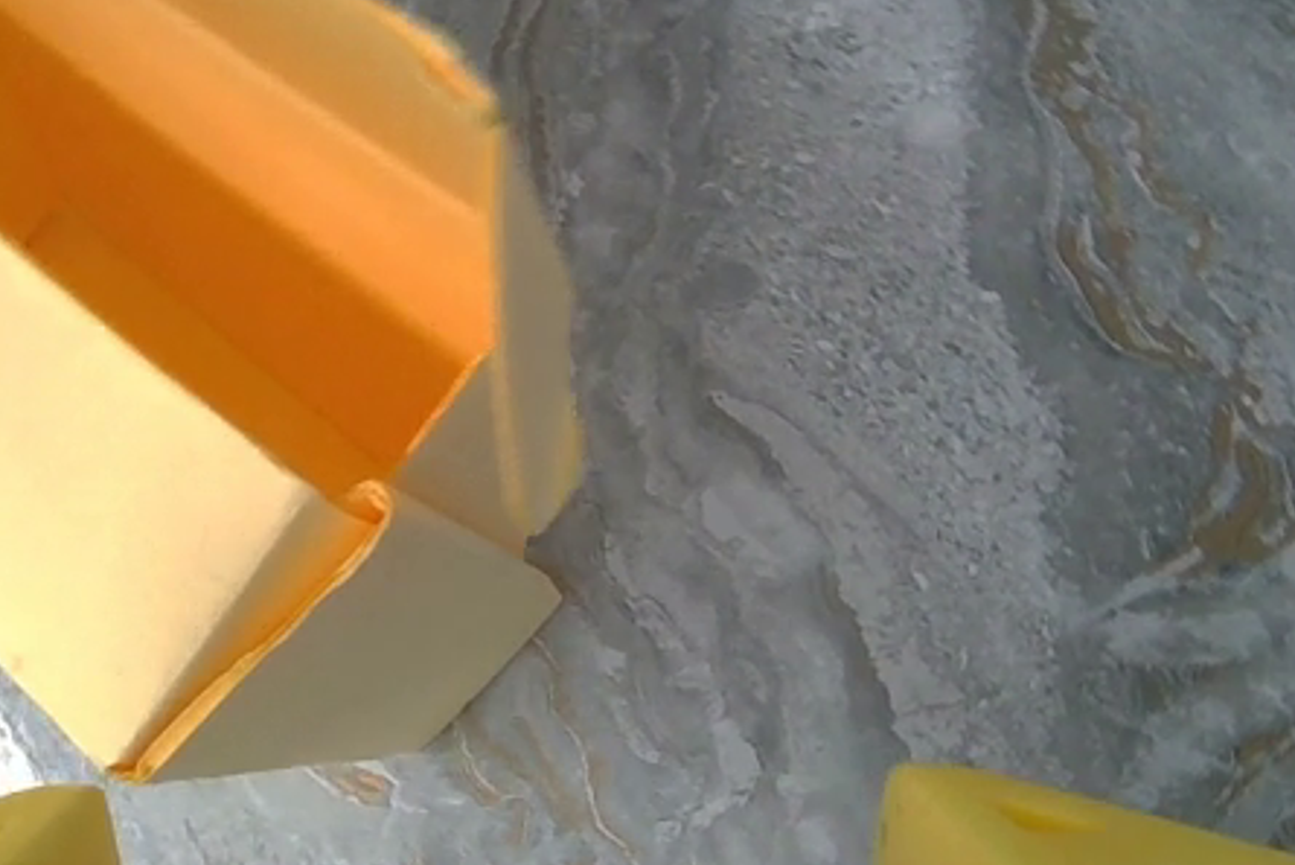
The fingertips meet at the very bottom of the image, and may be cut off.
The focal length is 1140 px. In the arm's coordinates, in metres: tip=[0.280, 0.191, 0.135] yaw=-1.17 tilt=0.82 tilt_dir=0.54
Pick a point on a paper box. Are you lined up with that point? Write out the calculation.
Paper box: at (132, 257)
Spot straight below the gripper: (598, 829)
Offset right in the picture ≈ -0.096 m
Offset up in the picture ≈ 0.122 m
Picture right, in the arm's axes = (cos(yaw), sin(yaw)) = (cos(-1.17), sin(-1.17)) = (0.390, -0.921)
Picture up, in the arm's axes = (-sin(yaw), cos(yaw)) = (0.921, 0.390)
Move = offset right · picture right + offset up · picture up = -0.096 · (0.390, -0.921) + 0.122 · (0.921, 0.390) = (0.075, 0.136) m
Target = tip + move = (0.280, 0.191) + (0.075, 0.136) = (0.355, 0.327) m
Length of the move = √(0.075² + 0.136²) = 0.155 m
Lined up (within 0.02 m)? 0.155 ≥ 0.02, so no
